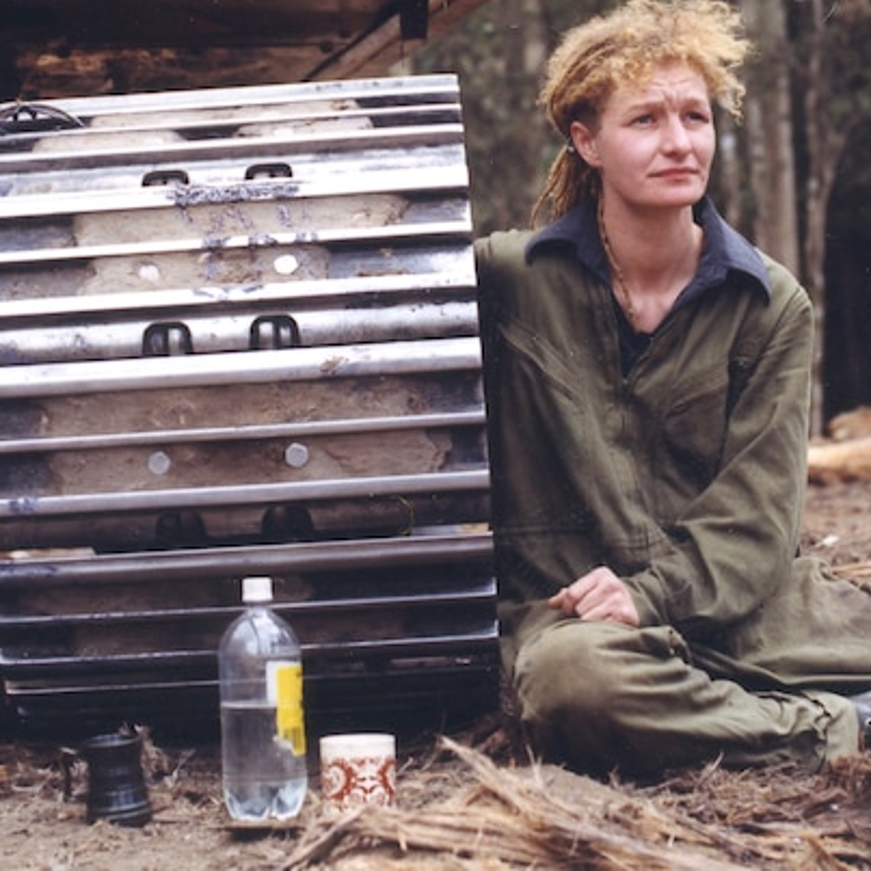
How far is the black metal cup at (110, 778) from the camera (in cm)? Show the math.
Edges: (111, 732), (124, 827)
True size ≈ 16.2 cm
Apparent size = sqrt((124 - 111)^2 + (827 - 732)^2) = 96 px
Focal length ≈ 2140 px
Distance = focal length * true size / apparent size = 2140 * 16.2 / 96 = 361.1 cm
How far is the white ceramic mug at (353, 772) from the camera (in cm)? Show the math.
Edges: (320, 772), (396, 772)
True size ≈ 12.3 cm
Apparent size = 396 - 320 = 76 px
Distance = focal length * true size / apparent size = 2140 * 12.3 / 76 = 346.3 cm
